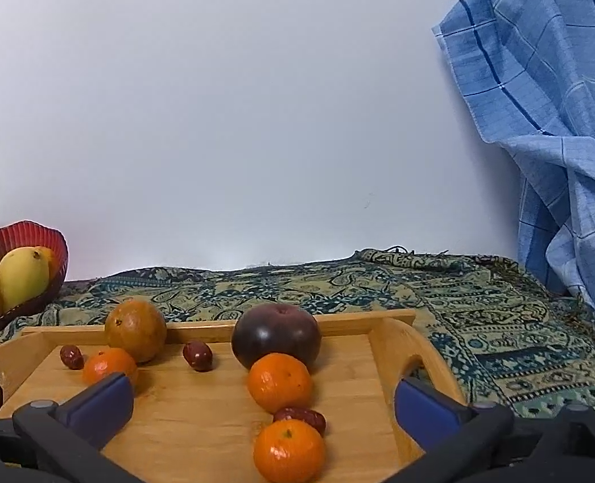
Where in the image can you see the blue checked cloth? <583, 112>
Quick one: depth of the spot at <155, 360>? 33.3 cm
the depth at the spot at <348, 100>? 67.5 cm
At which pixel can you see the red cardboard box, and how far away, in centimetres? I can't spot any red cardboard box.
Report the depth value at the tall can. I can't tell, because I don't see any tall can.
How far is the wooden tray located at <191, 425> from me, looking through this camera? 25.2 cm
